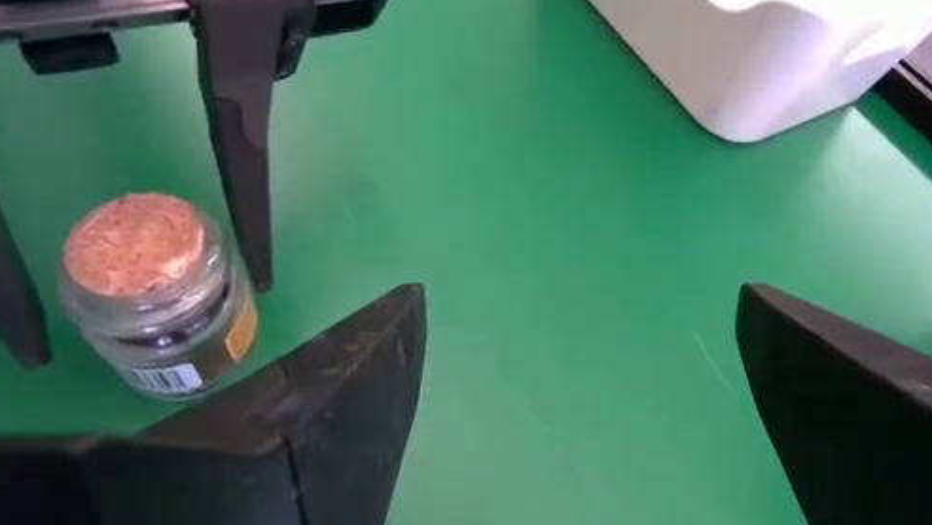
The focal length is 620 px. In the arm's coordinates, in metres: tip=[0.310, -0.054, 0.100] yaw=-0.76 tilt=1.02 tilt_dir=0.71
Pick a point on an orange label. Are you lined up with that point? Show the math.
Orange label: pixel (241, 338)
Spot straight below the gripper: (500, 479)
Offset right in the picture: about -0.079 m
Offset up in the picture: about 0.025 m
Picture right, in the arm's axes = (cos(yaw), sin(yaw)) = (cos(-0.76), sin(-0.76)) = (0.725, -0.689)
Picture up, in the arm's axes = (-sin(yaw), cos(yaw)) = (0.689, 0.725)
Move = offset right * picture right + offset up * picture up = -0.079 * (0.725, -0.689) + 0.025 * (0.689, 0.725) = (-0.040, 0.073) m
Goal = tip + move = (0.310, -0.054) + (-0.040, 0.073) = (0.270, 0.019) m
Distance to move = sqrt((-0.040)^2 + 0.073^2) = 0.083 m
Lined up (within 0.02 m)? 0.083 >= 0.02, so no
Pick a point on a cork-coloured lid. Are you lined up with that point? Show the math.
Cork-coloured lid: pixel (135, 243)
Spot straight below the gripper: (500, 479)
Offset right in the picture: about -0.099 m
Offset up in the picture: about 0.032 m
Picture right, in the arm's axes = (cos(yaw), sin(yaw)) = (cos(-0.76), sin(-0.76)) = (0.725, -0.689)
Picture up, in the arm's axes = (-sin(yaw), cos(yaw)) = (0.689, 0.725)
Move = offset right * picture right + offset up * picture up = -0.099 * (0.725, -0.689) + 0.032 * (0.689, 0.725) = (-0.050, 0.091) m
Goal = tip + move = (0.310, -0.054) + (-0.050, 0.091) = (0.260, 0.037) m
Distance to move = sqrt((-0.050)^2 + 0.091^2) = 0.104 m
Lined up (within 0.02 m)? 0.104 >= 0.02, so no
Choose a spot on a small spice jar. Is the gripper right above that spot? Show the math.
Small spice jar: pixel (156, 289)
Spot straight below the gripper: (500, 479)
Offset right in the picture: about -0.091 m
Offset up in the picture: about 0.021 m
Picture right, in the arm's axes = (cos(yaw), sin(yaw)) = (cos(-0.76), sin(-0.76)) = (0.725, -0.689)
Picture up, in the arm's axes = (-sin(yaw), cos(yaw)) = (0.689, 0.725)
Move = offset right * picture right + offset up * picture up = -0.091 * (0.725, -0.689) + 0.021 * (0.689, 0.725) = (-0.052, 0.078) m
Goal = tip + move = (0.310, -0.054) + (-0.052, 0.078) = (0.258, 0.024) m
Distance to move = sqrt((-0.052)^2 + 0.078^2) = 0.094 m
Lined up (within 0.02 m)? 0.094 >= 0.02, so no
